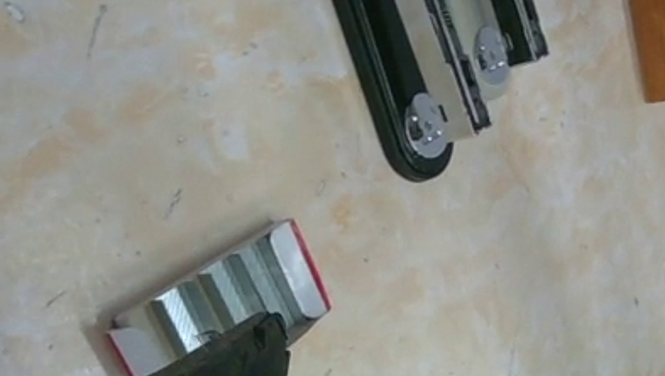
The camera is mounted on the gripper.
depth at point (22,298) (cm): 22.1
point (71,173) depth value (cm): 23.3
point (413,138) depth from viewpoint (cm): 31.6
